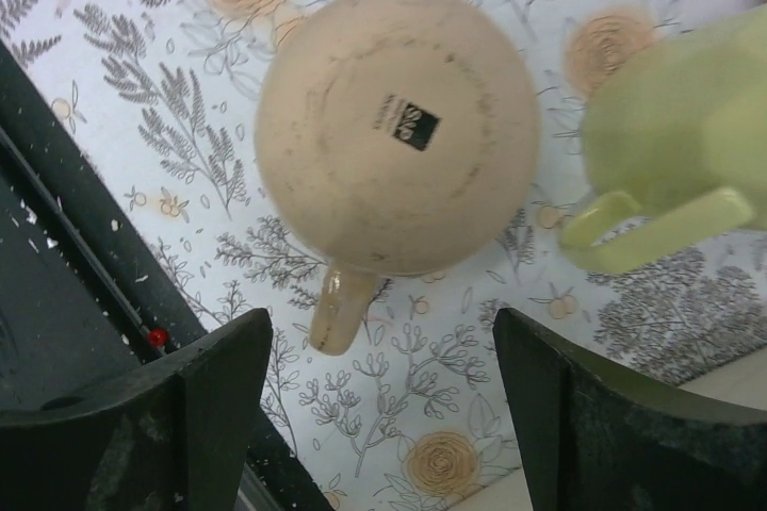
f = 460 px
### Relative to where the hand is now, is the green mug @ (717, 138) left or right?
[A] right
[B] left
A

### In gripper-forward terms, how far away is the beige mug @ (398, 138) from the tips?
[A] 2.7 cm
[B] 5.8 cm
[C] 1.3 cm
A

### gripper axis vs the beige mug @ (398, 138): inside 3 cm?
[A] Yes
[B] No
B

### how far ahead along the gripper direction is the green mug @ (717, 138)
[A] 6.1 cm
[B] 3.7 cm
B

